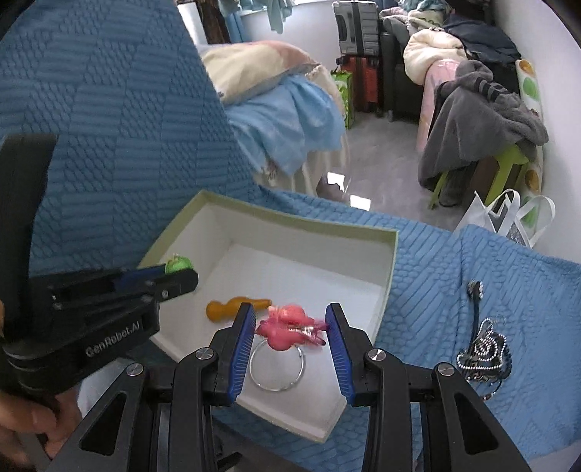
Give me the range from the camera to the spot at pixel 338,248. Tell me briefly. The spot at pixel 338,248 sits about 23.9 centimetres away.
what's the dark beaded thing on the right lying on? It's lying on the blue quilted bed cover.
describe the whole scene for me A wrist or hand-held camera looks down over a bed, with a black gripper at the bottom and an open white box with a green rim in front of it. Small items are in the box and some dark jewelry-like pieces lie on the bed to the right. Behind the bed are piles of clothes and fabric, a green stool and some luggage-like items.
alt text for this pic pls Black gripper fingers hold a small pink object over an open box in a cluttered bedroom.
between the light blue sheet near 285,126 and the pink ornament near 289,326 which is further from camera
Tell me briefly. That would be the light blue sheet.
